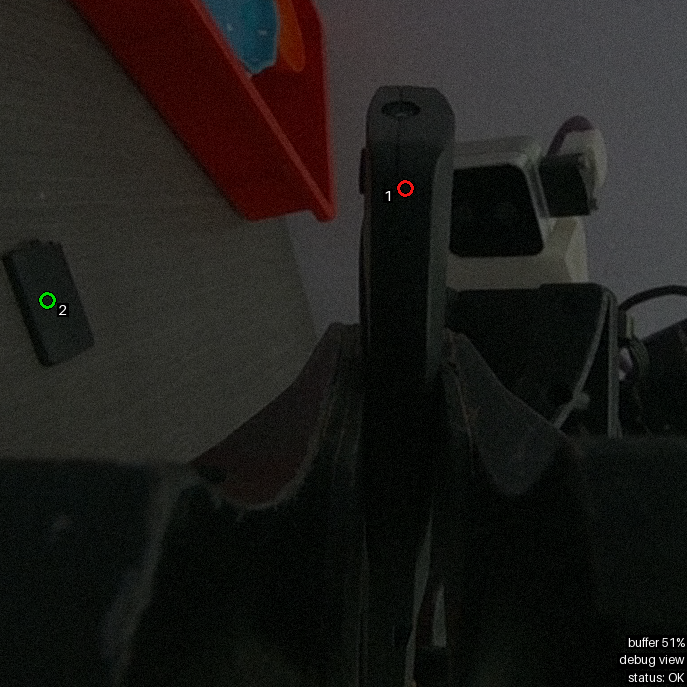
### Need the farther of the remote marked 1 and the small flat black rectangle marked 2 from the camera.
The small flat black rectangle

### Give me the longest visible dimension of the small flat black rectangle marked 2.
2.4 inches

